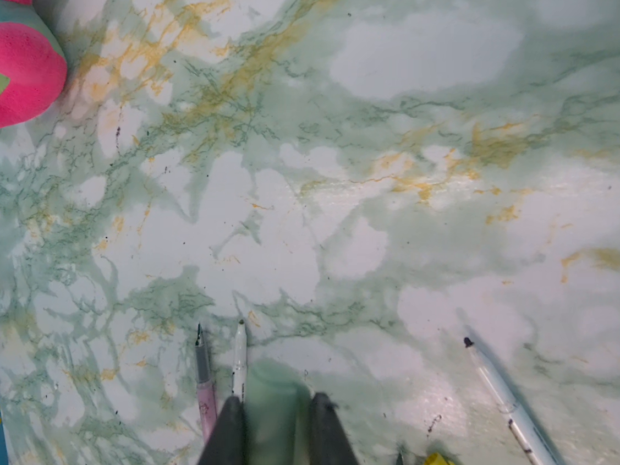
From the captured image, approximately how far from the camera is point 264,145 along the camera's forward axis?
0.724ft

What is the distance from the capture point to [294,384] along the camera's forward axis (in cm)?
9.1

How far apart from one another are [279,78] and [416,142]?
0.085m

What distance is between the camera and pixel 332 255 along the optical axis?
21.4 centimetres

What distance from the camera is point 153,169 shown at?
0.875ft

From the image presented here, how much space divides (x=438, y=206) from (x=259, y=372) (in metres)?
0.127

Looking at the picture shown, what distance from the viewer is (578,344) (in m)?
0.172

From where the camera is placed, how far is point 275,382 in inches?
3.53

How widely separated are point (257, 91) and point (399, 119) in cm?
8.6

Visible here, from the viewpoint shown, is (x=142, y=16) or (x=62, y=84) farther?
(x=62, y=84)

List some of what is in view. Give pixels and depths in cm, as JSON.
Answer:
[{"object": "pink pen", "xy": [203, 381], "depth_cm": 26.9}]

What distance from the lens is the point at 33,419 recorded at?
16.86 inches

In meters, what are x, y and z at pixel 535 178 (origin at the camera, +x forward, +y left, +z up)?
(0.166, -0.094, 0.022)

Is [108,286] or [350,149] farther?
[108,286]

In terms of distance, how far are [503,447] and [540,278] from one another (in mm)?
81

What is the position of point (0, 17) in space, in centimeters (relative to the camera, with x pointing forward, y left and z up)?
(24.0, 23.0, 15.0)

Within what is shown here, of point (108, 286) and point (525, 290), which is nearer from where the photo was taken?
point (525, 290)

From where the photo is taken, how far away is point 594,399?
174mm
